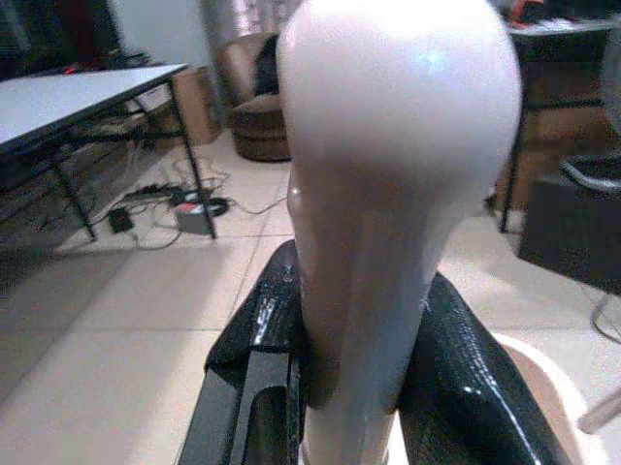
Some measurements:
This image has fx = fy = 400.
Input: How far off is pixel (570, 21) from pixel (436, 328)? Measure in cm. Tell me briefly.
Output: Around 142.9cm, point to point.
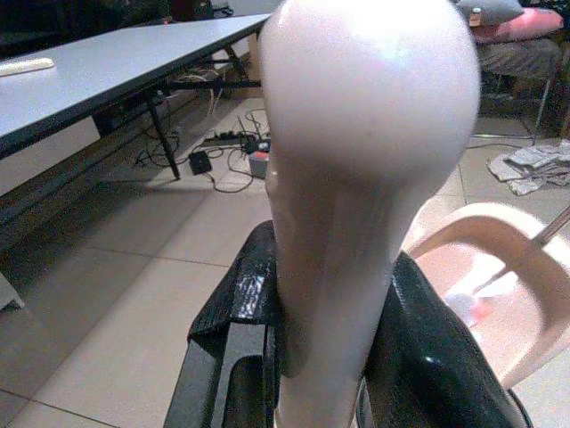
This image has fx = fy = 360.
Input: How far off is pixel (353, 386) from pixel (308, 314)? Measure in cm. Tell me briefly.
Output: Around 3.0cm, point to point.
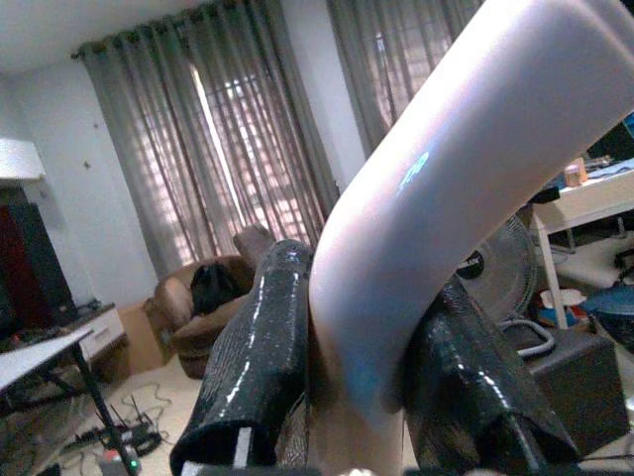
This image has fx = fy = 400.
Input: How far off is pixel (428, 95) from pixel (391, 447)? Measure in cm. Tell me briefly.
Output: Around 6.6cm, point to point.
